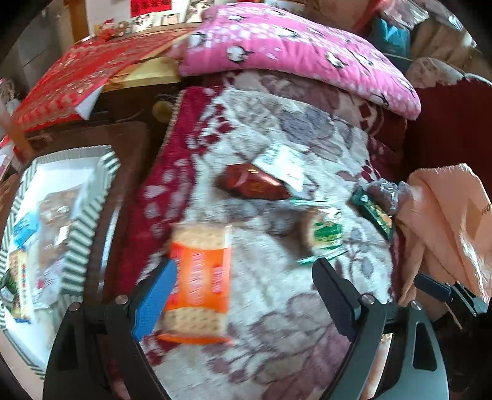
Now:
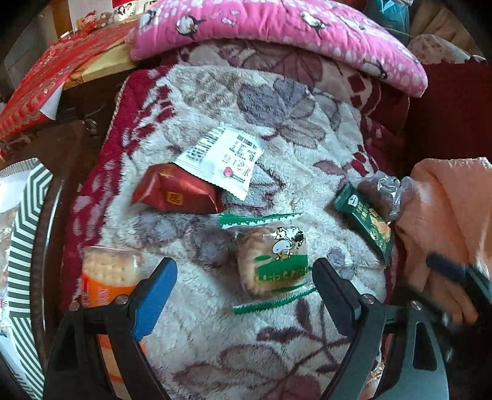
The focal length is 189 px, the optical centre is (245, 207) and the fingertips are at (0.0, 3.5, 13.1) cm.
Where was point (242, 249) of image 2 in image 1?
[305, 220]
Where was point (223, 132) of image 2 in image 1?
[280, 147]
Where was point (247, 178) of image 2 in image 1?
[300, 178]
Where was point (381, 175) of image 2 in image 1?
[383, 181]
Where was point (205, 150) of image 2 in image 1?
[274, 158]
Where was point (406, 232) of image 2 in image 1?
[404, 223]
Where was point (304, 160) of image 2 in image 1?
[330, 170]
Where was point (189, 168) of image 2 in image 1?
[265, 169]
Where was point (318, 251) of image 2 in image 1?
[346, 228]
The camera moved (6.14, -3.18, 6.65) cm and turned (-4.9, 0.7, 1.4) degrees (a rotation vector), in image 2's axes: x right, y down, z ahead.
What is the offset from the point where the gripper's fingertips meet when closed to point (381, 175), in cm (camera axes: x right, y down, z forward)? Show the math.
Same point in image 1: (383, 181)
Lens distortion: too large to triangulate
Depth by eye ≈ 17.8 cm
Right of the camera ≈ 16.1 cm
Down from the camera ≈ -3.7 cm
Offset = (right, down, depth) - fingertips = (16.1, -3.7, 17.8) - (0.0, 3.5, 13.1) = (16.1, -7.2, 4.7) cm
Would closing now pinch that exact spot? no
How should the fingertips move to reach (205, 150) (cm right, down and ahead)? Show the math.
Same point in image 1: (274, 158)
Lens distortion: small
Without the rotation = (274, 158) rotated by (4.9, -0.7, -1.4) degrees = (271, 140)
Parallax in x = 271 - 205 = 66 px
Pixels from centre = 271 - 245 = 26 px
Depth = (focal length · move right - pixels from centre · move ahead) / parallax = (189 · 6.14 - 26 · 6.65) / 66 = (1160.46 - 172.9) / 66 = 987.56 / 66 = 15.0 cm
Right of the camera ≈ -3.3 cm
Down from the camera ≈ -4.7 cm
Offset = (right, down, depth) - fingertips = (-3.3, -4.7, 15.0) - (0.0, 3.5, 13.1) = (-3.3, -8.2, 1.9) cm
Would closing now pinch that exact spot? no
